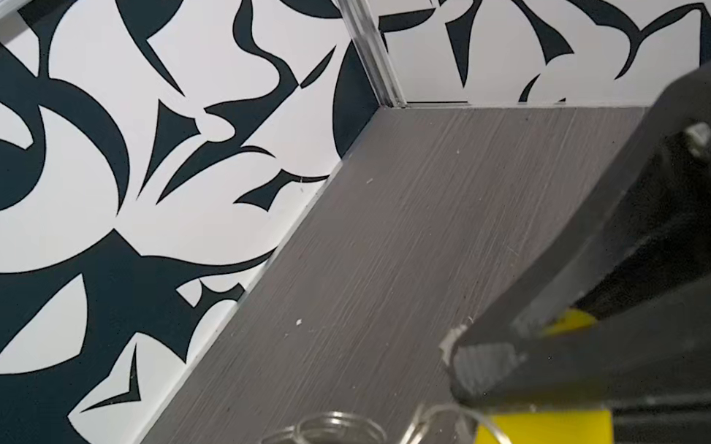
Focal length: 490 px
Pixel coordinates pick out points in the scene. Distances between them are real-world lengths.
**Checking: how far is the spot at (x=470, y=58) from the spot at (x=508, y=420)? Use a full sentence.**
Measured point to point, the spot at (x=470, y=58) and the spot at (x=508, y=420) are 0.743 m apart.

**Checking: how far is the spot at (x=693, y=301) from the spot at (x=408, y=197)? Use a full sentence.**
Measured point to point, the spot at (x=693, y=301) and the spot at (x=408, y=197) are 0.595 m apart.

**Checking: how far is the spot at (x=47, y=379) from the spot at (x=230, y=403)? Use a full sentence.**
Measured point to point, the spot at (x=47, y=379) and the spot at (x=230, y=403) are 0.193 m apart.

**For the spot at (x=508, y=420) and the spot at (x=230, y=403), whose distance to the camera is larger? Use a full sentence.**
Depth comparison of the spot at (x=508, y=420) and the spot at (x=230, y=403): the farther is the spot at (x=230, y=403).

